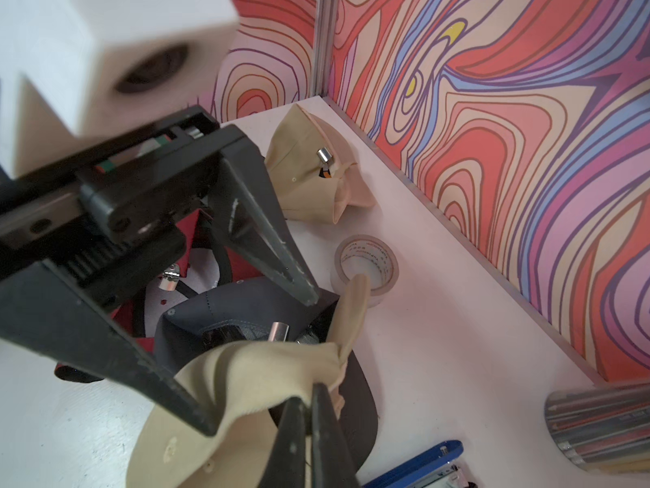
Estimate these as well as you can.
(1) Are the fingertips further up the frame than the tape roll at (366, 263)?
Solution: no
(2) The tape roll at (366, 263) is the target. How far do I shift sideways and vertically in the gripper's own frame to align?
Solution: 3.5 in right; 5.9 in down
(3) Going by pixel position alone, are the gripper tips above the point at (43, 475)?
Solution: yes
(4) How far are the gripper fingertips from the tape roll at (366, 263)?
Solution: about 15.1 in
